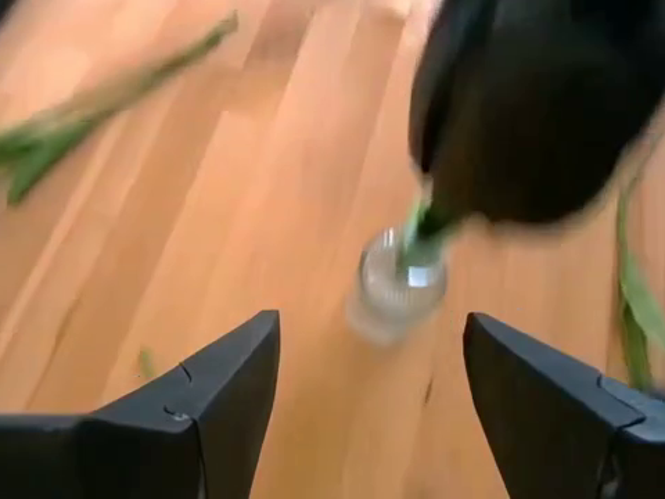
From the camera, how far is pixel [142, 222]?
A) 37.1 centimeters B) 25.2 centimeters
A
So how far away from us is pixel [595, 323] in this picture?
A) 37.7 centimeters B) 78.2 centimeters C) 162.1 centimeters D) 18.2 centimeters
A
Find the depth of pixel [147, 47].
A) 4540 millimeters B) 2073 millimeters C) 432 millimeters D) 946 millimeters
C
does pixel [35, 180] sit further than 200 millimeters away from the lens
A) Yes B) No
A
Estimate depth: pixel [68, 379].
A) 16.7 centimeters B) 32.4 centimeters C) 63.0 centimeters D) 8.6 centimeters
B
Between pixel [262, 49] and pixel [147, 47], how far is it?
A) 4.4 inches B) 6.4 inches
A
